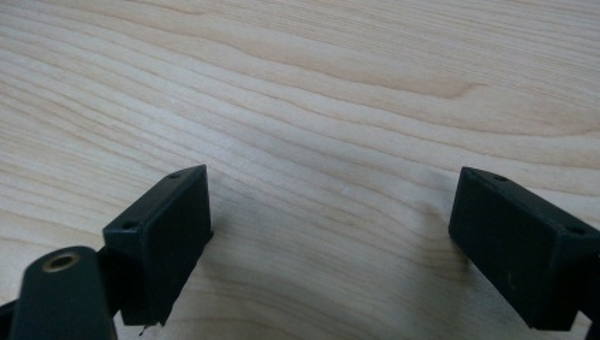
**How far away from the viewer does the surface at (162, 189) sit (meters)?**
0.075

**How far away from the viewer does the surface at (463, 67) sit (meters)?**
0.136

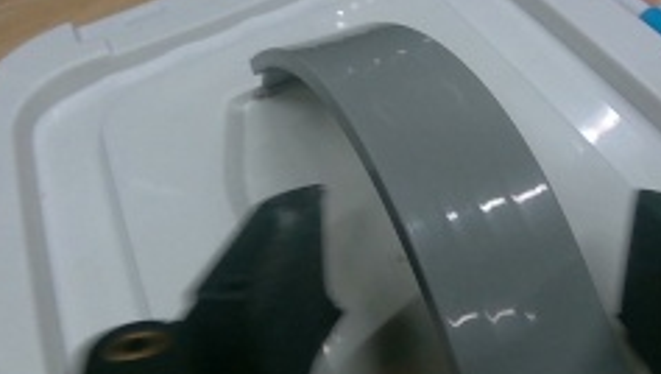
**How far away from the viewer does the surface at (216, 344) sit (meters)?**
0.075

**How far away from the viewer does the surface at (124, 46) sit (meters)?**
0.392

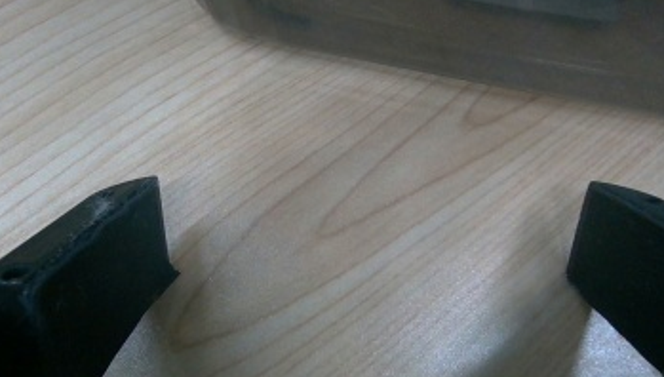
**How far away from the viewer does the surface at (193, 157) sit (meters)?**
0.110

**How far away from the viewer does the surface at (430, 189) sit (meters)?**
0.108

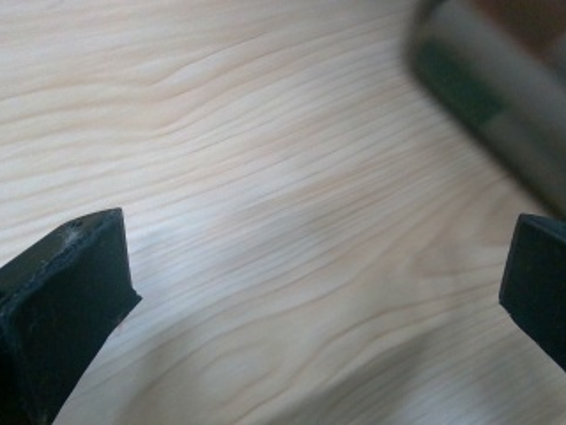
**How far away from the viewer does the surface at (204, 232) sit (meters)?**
0.128

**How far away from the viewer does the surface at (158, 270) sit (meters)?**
0.120

